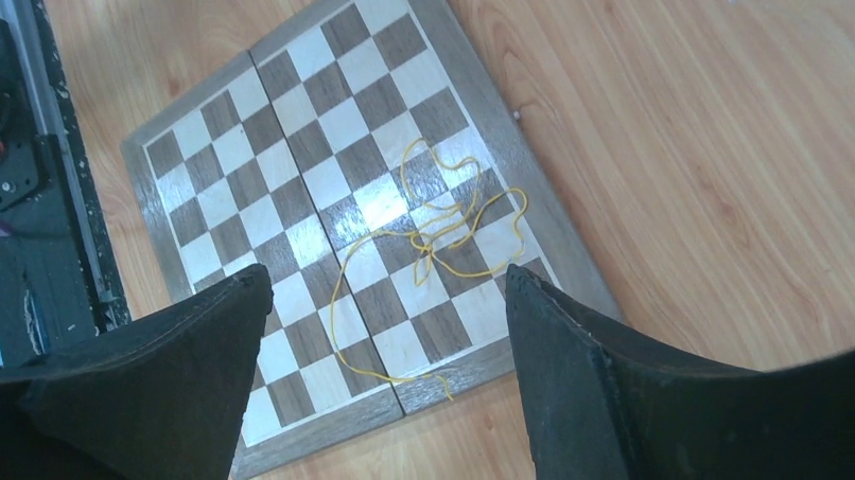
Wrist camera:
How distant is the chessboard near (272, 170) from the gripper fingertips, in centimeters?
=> 20.9cm.
